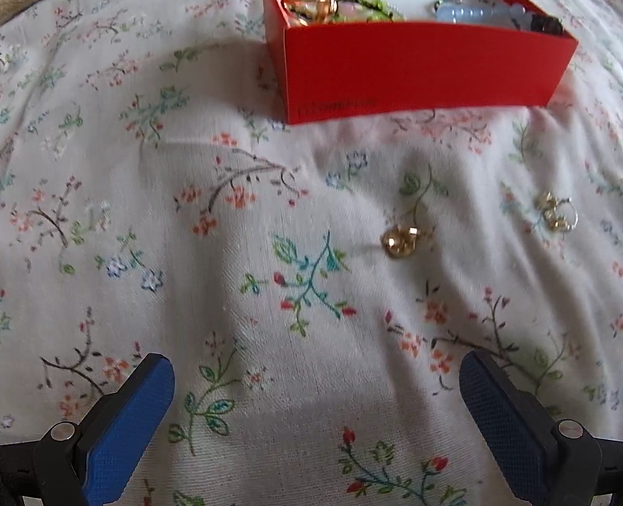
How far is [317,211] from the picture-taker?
0.15m

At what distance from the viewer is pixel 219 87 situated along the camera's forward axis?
177mm

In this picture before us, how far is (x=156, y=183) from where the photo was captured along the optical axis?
0.15 metres

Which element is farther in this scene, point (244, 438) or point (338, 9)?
point (338, 9)

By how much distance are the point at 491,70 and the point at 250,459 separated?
0.700 feet

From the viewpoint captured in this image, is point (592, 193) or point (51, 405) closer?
point (51, 405)

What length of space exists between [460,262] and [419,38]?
4.10 inches

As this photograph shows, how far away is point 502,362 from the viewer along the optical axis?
119mm

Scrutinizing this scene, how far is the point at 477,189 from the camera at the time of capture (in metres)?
0.15

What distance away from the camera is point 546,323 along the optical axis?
0.12 meters

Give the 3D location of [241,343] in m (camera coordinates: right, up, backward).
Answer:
(-0.025, -0.032, -0.121)

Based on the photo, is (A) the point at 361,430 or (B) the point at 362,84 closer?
(A) the point at 361,430

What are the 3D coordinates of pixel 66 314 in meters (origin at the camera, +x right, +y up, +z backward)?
(-0.107, -0.027, -0.127)

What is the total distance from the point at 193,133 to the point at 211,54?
0.245 feet

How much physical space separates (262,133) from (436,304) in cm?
11.1

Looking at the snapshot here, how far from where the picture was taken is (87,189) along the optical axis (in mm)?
154

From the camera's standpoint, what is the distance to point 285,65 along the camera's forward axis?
0.14 meters

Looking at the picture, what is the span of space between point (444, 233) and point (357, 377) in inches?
2.81

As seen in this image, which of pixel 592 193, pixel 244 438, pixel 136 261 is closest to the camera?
pixel 244 438

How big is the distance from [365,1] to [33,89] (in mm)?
292

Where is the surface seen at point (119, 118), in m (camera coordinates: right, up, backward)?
(-0.112, 0.077, -0.173)

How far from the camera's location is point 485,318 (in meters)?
0.13

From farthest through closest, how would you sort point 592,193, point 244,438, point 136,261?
1. point 592,193
2. point 136,261
3. point 244,438
